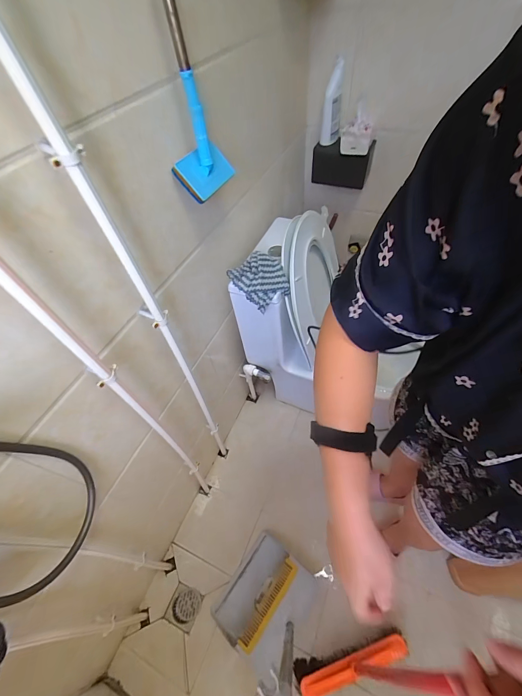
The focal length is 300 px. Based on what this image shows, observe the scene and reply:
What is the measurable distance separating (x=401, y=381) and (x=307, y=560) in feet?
2.50

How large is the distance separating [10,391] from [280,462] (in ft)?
3.30

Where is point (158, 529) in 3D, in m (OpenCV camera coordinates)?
(-0.358, 0.637, 1.039)

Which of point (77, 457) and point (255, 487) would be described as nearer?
point (77, 457)

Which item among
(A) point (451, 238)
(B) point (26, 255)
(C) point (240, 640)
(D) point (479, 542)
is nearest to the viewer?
(A) point (451, 238)

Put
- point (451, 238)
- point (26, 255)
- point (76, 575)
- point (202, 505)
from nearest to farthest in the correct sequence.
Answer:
point (451, 238) → point (26, 255) → point (76, 575) → point (202, 505)

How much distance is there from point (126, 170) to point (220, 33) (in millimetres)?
405

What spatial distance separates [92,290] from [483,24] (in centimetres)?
119.7

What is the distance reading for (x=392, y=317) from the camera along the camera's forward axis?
284mm

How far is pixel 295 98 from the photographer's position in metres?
0.87

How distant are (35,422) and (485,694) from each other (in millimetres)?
613

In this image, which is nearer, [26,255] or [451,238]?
[451,238]

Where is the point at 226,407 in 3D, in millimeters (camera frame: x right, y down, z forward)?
(-167, 289, 1434)

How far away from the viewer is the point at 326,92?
35.83 inches

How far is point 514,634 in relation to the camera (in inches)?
35.38

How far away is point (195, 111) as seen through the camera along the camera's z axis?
1.751ft

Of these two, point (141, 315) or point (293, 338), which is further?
point (293, 338)

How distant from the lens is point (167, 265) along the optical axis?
63.8 cm

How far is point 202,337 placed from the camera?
0.92 m

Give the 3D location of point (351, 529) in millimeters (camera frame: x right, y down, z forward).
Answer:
(94, 188, 307)

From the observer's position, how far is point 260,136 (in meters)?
0.93

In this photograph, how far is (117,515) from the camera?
2.533 ft

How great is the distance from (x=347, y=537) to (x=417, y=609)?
0.98 metres
